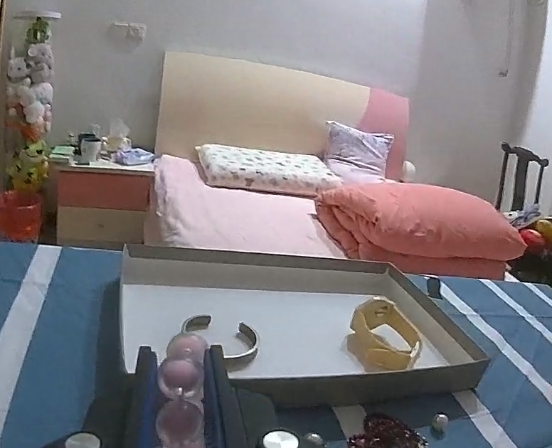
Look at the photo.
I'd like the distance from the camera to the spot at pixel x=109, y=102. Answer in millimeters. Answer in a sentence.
Looking through the camera, the spot at pixel x=109, y=102 is about 2100 mm away.

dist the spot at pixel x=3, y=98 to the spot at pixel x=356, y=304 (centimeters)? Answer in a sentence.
The direct distance between the spot at pixel x=3, y=98 and the spot at pixel x=356, y=304 works out to 210.2 cm.

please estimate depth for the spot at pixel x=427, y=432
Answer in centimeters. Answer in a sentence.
The spot at pixel x=427, y=432 appears at a camera distance of 30.8 cm.

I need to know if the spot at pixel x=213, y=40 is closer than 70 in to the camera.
No.

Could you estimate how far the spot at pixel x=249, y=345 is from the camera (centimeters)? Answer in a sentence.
From the lens, the spot at pixel x=249, y=345 is about 37.0 cm away.

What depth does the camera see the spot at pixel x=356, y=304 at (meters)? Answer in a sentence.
The spot at pixel x=356, y=304 lies at roughly 0.493 m from the camera.

